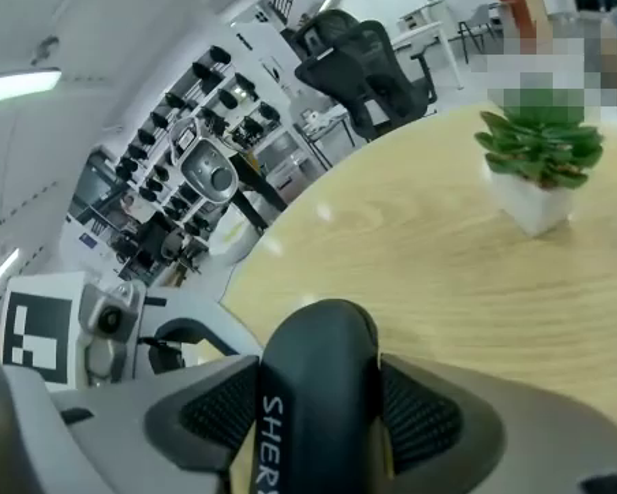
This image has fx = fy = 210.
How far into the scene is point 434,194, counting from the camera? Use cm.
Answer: 16.6cm
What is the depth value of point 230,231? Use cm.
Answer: 235.6cm
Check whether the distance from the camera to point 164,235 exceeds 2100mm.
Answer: yes
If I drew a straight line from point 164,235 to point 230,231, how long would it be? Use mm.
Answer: 1516mm
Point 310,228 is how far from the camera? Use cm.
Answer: 25.9cm
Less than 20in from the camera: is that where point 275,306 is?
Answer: yes
